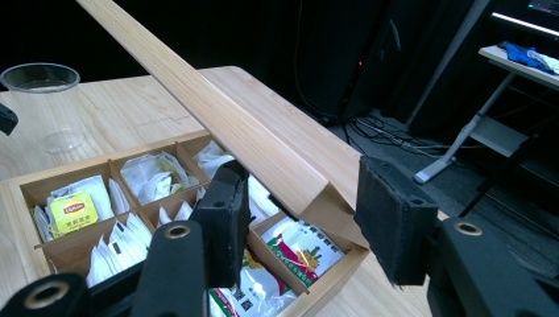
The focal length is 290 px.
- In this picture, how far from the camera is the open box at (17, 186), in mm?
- 230 mm.
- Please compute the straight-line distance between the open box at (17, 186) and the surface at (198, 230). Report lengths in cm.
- 25.3 cm.
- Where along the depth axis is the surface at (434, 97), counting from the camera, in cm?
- 198.7 cm.
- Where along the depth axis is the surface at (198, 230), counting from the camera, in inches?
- 2.6 in.
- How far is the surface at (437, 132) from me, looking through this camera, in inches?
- 84.2 in.
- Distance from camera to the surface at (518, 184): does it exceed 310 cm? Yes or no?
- No.
